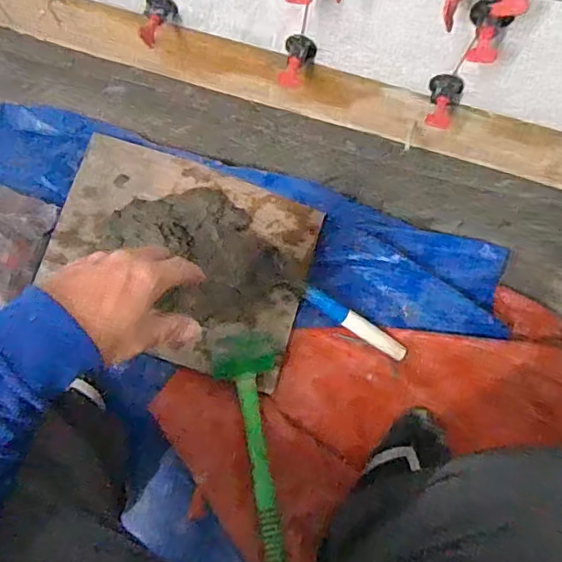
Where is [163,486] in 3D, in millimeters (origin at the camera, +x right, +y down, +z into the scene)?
(-179, 309, 801)

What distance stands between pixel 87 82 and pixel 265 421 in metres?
0.592

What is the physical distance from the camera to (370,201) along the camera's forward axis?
866mm

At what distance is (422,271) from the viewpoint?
87.7 cm

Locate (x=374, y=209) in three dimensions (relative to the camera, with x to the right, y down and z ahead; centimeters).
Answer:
(15.3, -11.9, 87.7)

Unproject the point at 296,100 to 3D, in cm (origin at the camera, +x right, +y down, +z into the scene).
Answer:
(1.8, -21.6, 62.1)

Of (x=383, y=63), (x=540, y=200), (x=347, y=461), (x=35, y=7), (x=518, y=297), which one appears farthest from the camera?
(x=518, y=297)

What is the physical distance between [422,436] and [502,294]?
0.278m

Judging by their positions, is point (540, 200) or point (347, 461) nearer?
point (540, 200)

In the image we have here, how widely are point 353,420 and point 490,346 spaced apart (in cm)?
23.9

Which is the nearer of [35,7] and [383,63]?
[383,63]

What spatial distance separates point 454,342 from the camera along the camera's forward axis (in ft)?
2.815

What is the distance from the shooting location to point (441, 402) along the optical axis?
84.5 centimetres

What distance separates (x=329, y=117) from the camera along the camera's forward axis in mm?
641

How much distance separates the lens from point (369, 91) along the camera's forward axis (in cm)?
57.7

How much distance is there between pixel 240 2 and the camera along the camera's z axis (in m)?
0.490

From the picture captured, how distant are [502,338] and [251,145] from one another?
488mm

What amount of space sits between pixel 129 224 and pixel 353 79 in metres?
0.450

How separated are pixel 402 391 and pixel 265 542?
30.1 cm

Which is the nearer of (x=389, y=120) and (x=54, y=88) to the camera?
(x=389, y=120)

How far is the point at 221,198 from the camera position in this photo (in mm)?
877

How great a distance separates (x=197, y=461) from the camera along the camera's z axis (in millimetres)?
799

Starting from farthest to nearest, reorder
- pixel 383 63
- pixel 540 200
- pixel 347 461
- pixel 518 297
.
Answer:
pixel 518 297 → pixel 347 461 → pixel 540 200 → pixel 383 63
